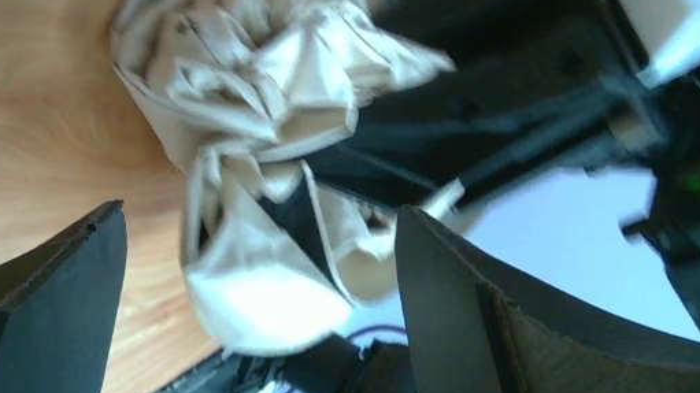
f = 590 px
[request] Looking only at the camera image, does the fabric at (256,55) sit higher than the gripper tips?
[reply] yes
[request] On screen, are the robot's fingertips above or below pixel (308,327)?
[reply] above
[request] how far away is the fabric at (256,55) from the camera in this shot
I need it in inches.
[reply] 6.6
